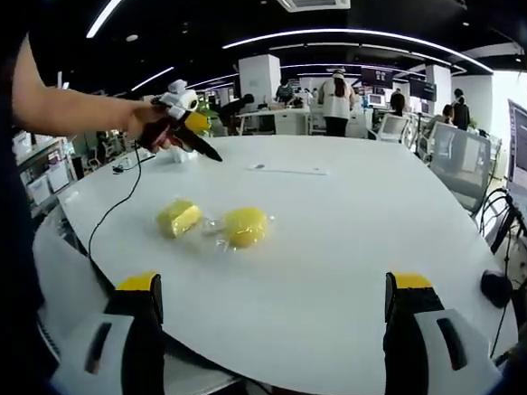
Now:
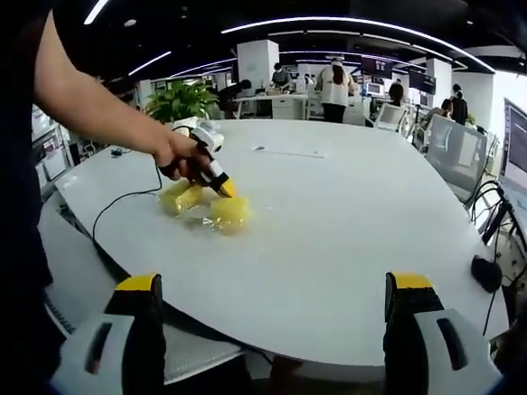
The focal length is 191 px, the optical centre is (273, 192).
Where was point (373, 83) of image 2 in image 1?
[374, 94]
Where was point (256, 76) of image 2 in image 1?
[258, 91]
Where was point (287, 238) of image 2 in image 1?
[289, 263]
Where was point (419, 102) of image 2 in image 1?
[421, 110]
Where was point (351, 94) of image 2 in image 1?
[352, 106]
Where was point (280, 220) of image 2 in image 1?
[281, 243]
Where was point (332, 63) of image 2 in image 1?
[333, 76]
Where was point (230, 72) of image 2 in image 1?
[233, 88]
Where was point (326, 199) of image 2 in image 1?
[330, 219]
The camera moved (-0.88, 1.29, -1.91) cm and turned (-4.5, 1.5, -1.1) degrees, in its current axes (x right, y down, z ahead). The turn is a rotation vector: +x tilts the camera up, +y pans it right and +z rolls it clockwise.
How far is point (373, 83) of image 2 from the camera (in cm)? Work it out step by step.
In image 1: (374, 94)
Lens distortion: too large to triangulate
Estimated depth ≈ 255.2 cm
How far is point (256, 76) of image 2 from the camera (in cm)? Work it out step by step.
In image 1: (258, 91)
Lens distortion: too large to triangulate
Estimated depth ≈ 492.0 cm
